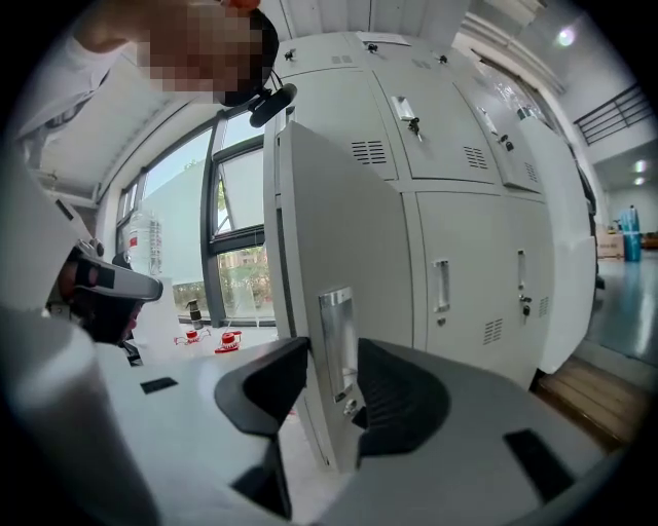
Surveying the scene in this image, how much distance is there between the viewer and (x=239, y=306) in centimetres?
118.0

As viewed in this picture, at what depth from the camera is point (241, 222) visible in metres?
1.150

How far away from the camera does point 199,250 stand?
1133 millimetres

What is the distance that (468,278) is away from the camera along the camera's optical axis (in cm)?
27.1

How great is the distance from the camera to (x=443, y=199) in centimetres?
27.3

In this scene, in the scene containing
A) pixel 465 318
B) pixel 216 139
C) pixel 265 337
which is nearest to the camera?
pixel 465 318

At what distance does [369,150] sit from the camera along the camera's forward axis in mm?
285

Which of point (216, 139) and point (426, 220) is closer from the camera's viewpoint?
point (426, 220)

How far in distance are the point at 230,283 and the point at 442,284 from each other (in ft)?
4.626

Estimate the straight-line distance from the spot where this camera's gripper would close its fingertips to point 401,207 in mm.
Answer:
281

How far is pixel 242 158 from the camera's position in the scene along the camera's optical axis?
1.115 metres

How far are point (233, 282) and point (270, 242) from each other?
3.691ft

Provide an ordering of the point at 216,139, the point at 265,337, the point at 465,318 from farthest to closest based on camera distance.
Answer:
1. the point at 216,139
2. the point at 265,337
3. the point at 465,318

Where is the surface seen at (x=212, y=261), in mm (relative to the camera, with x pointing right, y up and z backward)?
(-983, 19, -1093)

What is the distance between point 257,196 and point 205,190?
497 millimetres

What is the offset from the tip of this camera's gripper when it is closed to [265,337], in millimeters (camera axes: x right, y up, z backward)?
(-403, -406, -763)

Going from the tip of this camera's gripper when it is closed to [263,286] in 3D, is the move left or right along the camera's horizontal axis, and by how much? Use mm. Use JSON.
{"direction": "left", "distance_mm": 521}

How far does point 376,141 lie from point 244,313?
4.630ft

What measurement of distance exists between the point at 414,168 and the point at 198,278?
65.89 inches

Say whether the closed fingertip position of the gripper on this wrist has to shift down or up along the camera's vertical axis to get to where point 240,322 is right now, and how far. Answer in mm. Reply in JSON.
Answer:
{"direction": "down", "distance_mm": 409}

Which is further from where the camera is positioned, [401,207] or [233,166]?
[233,166]

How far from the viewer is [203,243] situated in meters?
1.041

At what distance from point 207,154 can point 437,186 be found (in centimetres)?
179.2

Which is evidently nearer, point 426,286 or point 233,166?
point 426,286

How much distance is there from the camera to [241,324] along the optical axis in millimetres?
1074

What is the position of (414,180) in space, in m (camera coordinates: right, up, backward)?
(0.173, 0.174, -0.278)

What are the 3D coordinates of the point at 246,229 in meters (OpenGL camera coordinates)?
(-0.628, 0.251, -1.042)
